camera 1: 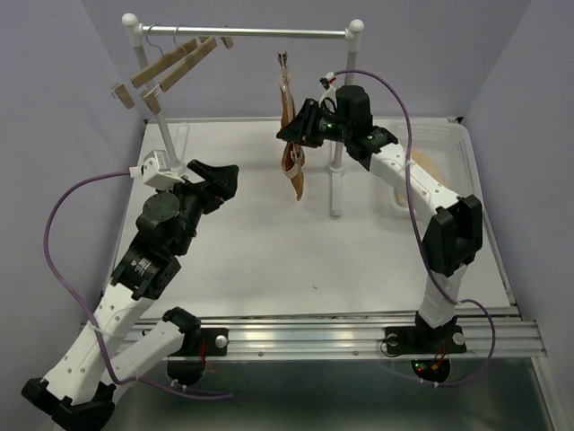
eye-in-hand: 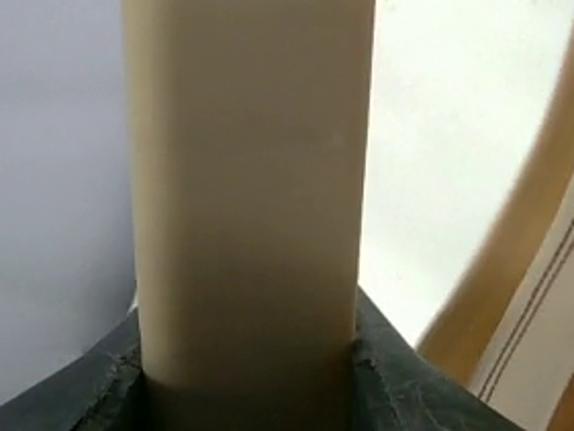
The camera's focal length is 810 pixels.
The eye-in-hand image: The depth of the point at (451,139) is 48.7 cm.
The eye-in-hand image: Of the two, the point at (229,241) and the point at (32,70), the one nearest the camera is the point at (229,241).
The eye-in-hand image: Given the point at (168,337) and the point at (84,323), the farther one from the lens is the point at (84,323).
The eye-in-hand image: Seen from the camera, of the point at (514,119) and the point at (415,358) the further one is the point at (514,119).
